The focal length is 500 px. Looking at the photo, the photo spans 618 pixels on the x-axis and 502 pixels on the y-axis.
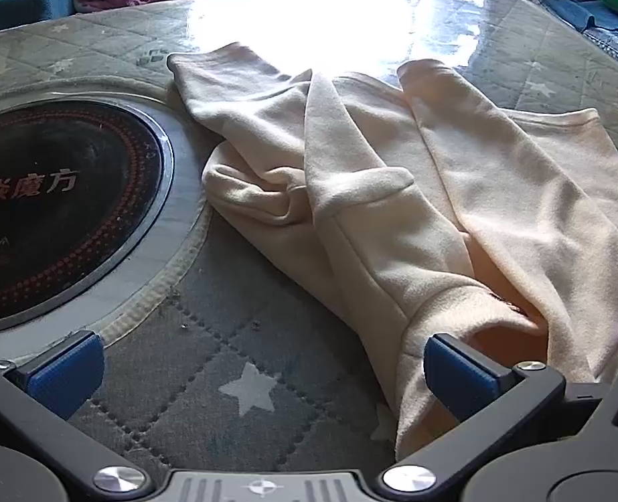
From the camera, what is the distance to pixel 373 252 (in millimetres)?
205

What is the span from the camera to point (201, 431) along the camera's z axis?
184mm

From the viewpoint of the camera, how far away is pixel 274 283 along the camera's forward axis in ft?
0.782

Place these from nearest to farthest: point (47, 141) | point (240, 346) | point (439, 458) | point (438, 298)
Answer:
1. point (439, 458)
2. point (438, 298)
3. point (240, 346)
4. point (47, 141)

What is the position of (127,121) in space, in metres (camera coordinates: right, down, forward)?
(-0.134, -0.096, 0.344)

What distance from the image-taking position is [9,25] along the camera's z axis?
980 mm

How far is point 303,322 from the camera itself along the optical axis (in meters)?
0.224

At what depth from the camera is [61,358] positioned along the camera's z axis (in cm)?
11.1

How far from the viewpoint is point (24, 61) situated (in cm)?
41.7

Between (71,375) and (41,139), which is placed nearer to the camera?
(71,375)

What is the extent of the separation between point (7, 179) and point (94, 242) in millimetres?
104

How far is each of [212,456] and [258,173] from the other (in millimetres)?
154

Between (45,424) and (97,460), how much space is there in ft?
0.046

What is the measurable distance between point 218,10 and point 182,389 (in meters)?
0.443

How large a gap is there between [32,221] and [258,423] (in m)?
0.186

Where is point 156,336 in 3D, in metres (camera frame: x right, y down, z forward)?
(-0.068, 0.039, 0.214)

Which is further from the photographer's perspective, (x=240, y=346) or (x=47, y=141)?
(x=47, y=141)

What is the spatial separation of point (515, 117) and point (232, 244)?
235 millimetres

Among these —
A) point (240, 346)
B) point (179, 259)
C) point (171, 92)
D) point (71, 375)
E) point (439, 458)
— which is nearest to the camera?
point (439, 458)

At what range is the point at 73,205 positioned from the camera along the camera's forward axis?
0.278m

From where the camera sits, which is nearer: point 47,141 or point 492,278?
point 492,278

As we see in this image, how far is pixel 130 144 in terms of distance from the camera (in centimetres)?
32.2

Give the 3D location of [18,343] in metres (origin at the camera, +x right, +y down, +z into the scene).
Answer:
(-0.139, 0.047, 0.208)
